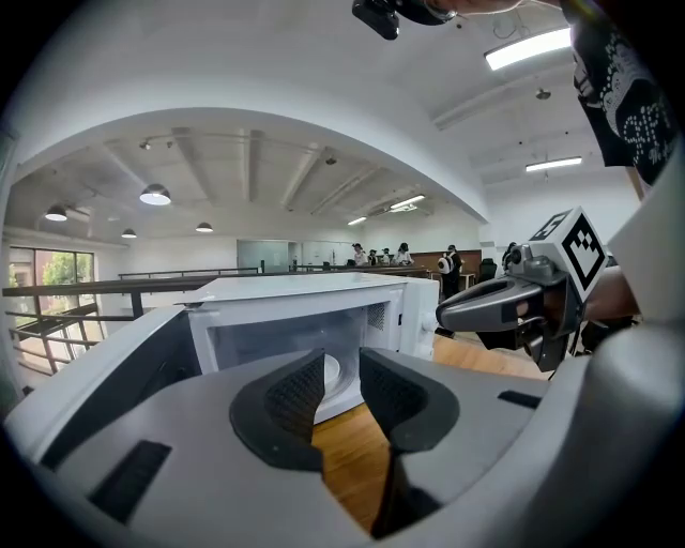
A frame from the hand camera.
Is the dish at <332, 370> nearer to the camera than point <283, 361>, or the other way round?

Point <283, 361>

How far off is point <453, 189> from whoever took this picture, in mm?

About 2085 mm

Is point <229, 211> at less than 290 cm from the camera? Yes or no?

No

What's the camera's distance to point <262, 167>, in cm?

About 315.6 cm

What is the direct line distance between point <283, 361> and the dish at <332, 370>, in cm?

About 20.8 cm

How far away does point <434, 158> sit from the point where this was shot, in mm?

About 1832 mm

